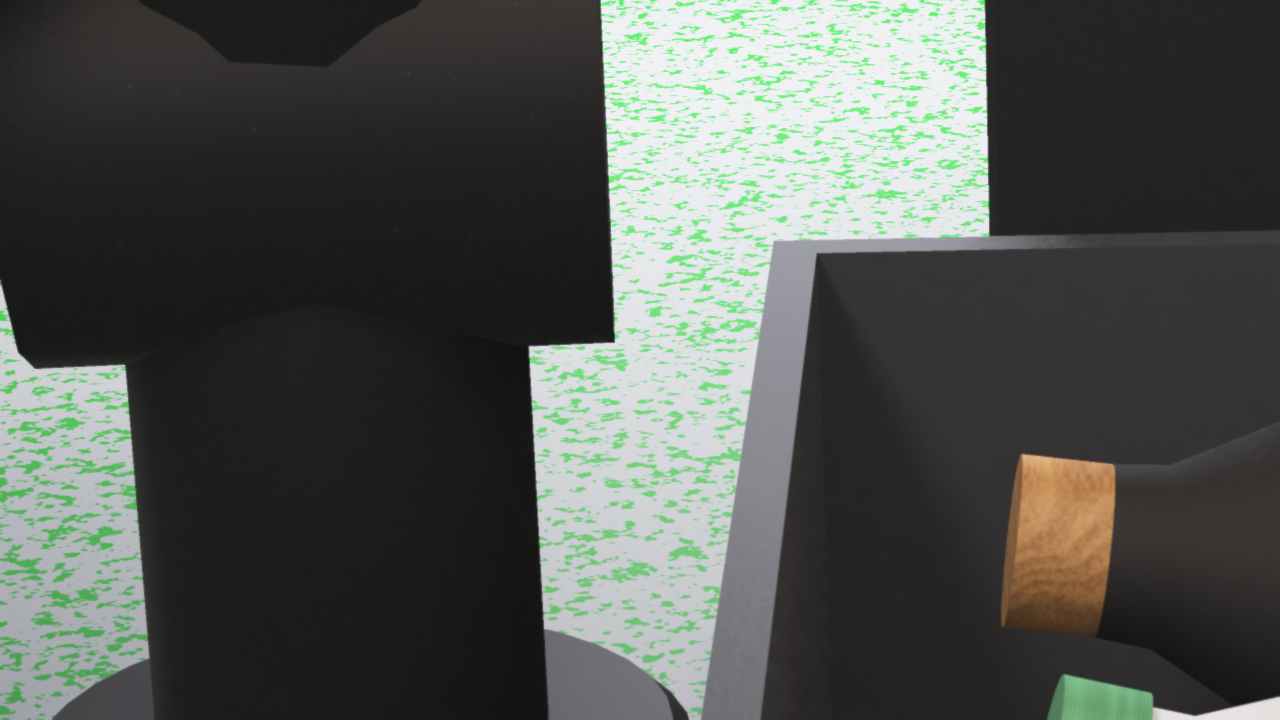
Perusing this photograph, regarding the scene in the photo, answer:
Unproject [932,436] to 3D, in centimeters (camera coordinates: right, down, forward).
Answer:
(6.0, 1.6, 95.9)

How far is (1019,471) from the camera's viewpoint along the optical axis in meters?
0.799

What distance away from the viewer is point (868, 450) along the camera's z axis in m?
0.960

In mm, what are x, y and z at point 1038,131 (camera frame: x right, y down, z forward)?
(85, -49, 991)

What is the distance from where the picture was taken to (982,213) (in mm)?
1384

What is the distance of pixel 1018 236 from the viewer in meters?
0.953

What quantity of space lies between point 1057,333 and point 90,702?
8.41 inches

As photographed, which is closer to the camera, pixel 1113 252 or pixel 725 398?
pixel 1113 252

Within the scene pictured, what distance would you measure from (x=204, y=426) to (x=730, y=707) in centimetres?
19.2

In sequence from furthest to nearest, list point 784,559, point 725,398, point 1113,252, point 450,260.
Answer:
point 725,398, point 1113,252, point 450,260, point 784,559

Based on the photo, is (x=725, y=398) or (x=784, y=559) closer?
(x=784, y=559)

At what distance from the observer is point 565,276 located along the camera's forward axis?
0.863 m

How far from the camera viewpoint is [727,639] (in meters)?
0.749

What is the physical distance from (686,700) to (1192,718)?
37.0cm

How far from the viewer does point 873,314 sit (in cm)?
95.1

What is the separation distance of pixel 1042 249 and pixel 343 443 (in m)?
0.158

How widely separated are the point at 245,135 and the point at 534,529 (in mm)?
114

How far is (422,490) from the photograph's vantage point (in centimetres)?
88.4

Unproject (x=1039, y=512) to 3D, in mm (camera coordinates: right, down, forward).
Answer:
(68, 26, 785)

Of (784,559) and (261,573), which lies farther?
(261,573)

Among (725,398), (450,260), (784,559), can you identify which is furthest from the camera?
(725,398)

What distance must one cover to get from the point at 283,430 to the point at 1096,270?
0.177 m

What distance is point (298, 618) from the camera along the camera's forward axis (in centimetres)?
88.9
